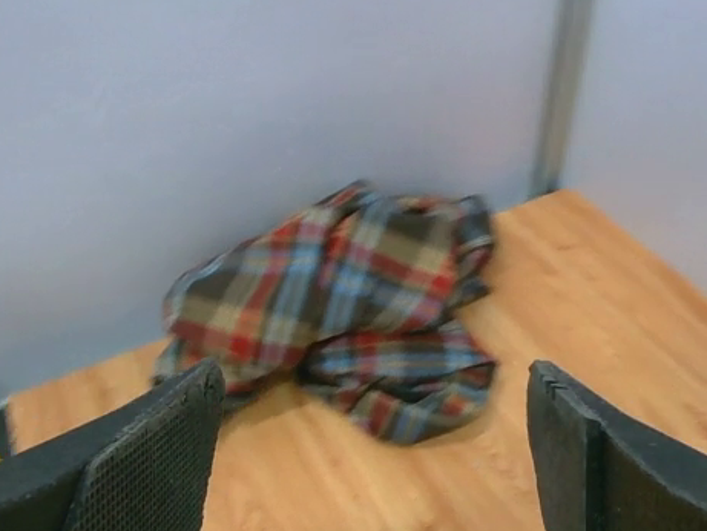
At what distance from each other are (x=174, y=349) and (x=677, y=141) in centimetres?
55.2

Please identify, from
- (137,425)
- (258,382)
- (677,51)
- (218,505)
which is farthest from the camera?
(677,51)

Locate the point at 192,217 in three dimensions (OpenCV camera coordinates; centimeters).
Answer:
(-16.4, -4.9, 69.5)

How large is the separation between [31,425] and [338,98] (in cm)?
43.5

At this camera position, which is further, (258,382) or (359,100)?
(359,100)

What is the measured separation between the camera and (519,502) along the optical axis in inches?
21.54

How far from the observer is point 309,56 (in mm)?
644

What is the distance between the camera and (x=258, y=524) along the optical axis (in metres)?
0.550

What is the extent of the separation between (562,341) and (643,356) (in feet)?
0.273

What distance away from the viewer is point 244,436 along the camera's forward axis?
61.4 cm

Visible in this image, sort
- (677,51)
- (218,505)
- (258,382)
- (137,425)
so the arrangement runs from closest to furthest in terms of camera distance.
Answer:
1. (137,425)
2. (218,505)
3. (258,382)
4. (677,51)

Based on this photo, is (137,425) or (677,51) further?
(677,51)

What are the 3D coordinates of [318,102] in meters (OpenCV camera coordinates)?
(-0.034, -0.165, 0.680)

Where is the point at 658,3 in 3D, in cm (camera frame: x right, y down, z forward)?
(30.9, -26.5, 65.2)

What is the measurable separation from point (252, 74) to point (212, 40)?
1.93 inches

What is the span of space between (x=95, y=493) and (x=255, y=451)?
1.759 feet

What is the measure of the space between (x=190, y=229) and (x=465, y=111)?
341 mm

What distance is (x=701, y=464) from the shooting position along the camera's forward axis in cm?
8.3

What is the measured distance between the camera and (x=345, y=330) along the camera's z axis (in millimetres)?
614

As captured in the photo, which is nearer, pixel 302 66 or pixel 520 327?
pixel 302 66

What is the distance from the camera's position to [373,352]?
604 mm

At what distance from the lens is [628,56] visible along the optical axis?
70.8 centimetres

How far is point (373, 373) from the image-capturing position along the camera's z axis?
594mm
